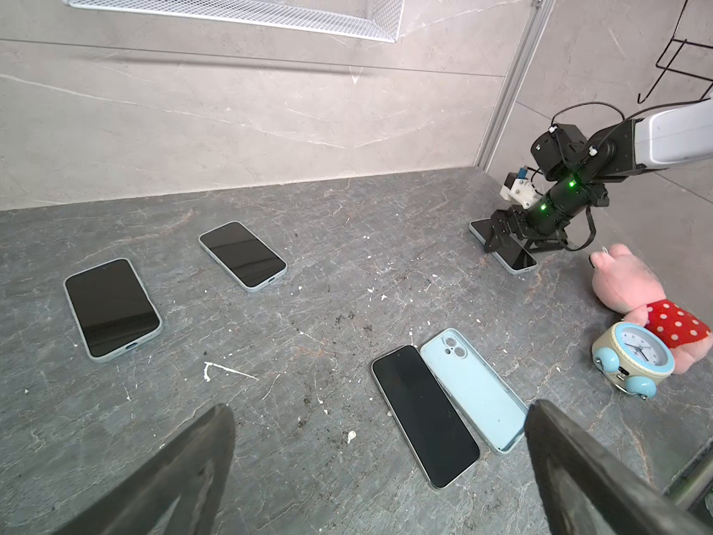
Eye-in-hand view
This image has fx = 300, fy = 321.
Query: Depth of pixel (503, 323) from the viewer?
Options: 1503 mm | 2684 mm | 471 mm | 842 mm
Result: 471 mm
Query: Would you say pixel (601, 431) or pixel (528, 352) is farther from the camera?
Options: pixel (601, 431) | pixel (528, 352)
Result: pixel (528, 352)
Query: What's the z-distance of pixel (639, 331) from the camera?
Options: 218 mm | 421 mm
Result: 421 mm
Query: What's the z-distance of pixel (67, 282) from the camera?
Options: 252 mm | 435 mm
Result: 435 mm
